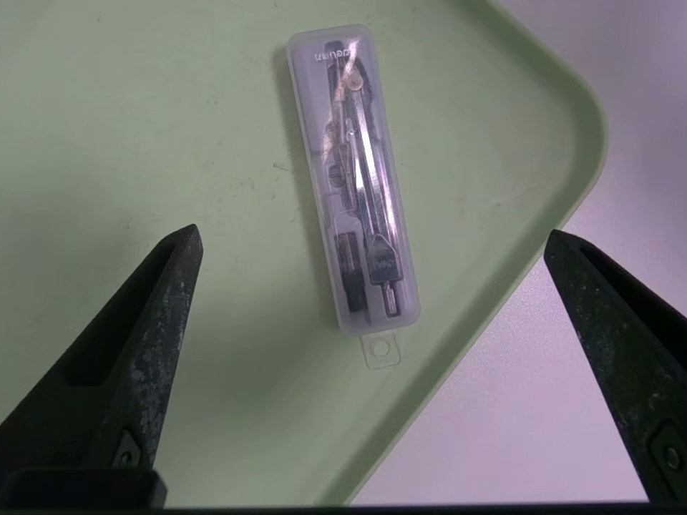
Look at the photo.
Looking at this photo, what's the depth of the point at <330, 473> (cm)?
Roughly 21.3 cm.

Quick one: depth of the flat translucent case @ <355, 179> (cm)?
Roughly 19.1 cm.

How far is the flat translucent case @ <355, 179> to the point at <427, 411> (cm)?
Roughly 11.3 cm.

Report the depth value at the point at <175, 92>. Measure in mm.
Roughly 193 mm.

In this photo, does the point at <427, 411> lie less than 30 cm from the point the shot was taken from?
Yes.

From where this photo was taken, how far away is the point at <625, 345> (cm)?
Roughly 8.9 cm.

